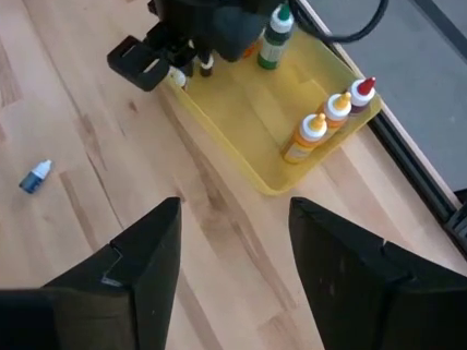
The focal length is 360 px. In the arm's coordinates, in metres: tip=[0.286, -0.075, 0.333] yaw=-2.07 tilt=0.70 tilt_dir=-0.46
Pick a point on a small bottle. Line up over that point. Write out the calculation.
Small bottle: at (311, 131)
Spot straight below the gripper: (225, 264)
Gap right in the image ~ 0.095 m
Gap up in the image ~ 0.135 m
Image right, in the arm's axes = (cos(yaw), sin(yaw)) = (cos(-2.07), sin(-2.07)) = (-0.479, -0.878)
Image up, in the arm's axes = (-sin(yaw), cos(yaw)) = (0.878, -0.479)
Move = gap right * image right + gap up * image up = 0.095 * (-0.479, -0.878) + 0.135 * (0.878, -0.479) = (0.073, -0.148) m
New position = tip + move = (0.286, -0.075) + (0.073, -0.148) = (0.359, -0.223) m
Distance to move = sqrt(0.073**2 + (-0.148)**2) = 0.165 m
Lined up before the move (within 0.02 m)? 0.165 >= 0.02, so no
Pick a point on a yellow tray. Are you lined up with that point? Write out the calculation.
Yellow tray: at (248, 103)
Spot straight below the gripper: (225, 264)
Gap right in the image ~ 0.036 m
Gap up in the image ~ 0.218 m
Image right, in the arm's axes = (cos(yaw), sin(yaw)) = (cos(-2.07), sin(-2.07)) = (-0.479, -0.878)
Image up, in the arm's axes = (-sin(yaw), cos(yaw)) = (0.878, -0.479)
Move = gap right * image right + gap up * image up = 0.036 * (-0.479, -0.878) + 0.218 * (0.878, -0.479) = (0.174, -0.136) m
New position = tip + move = (0.286, -0.075) + (0.174, -0.136) = (0.460, -0.211) m
Distance to move = sqrt(0.174**2 + (-0.136)**2) = 0.221 m
Lined up (within 0.02 m)? 0.221 >= 0.02, so no
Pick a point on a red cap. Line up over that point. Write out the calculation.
Red cap: at (367, 85)
Spot straight below the gripper: (225, 264)
Gap right in the image ~ 0.161 m
Gap up in the image ~ 0.186 m
Image right, in the arm's axes = (cos(yaw), sin(yaw)) = (cos(-2.07), sin(-2.07)) = (-0.479, -0.878)
Image up, in the arm's axes = (-sin(yaw), cos(yaw)) = (0.878, -0.479)
Move = gap right * image right + gap up * image up = 0.161 * (-0.479, -0.878) + 0.186 * (0.878, -0.479) = (0.086, -0.230) m
New position = tip + move = (0.286, -0.075) + (0.086, -0.230) = (0.372, -0.305) m
Distance to move = sqrt(0.086**2 + (-0.230)**2) = 0.246 m
Lined up before the move (within 0.02 m)? 0.246 >= 0.02, so no
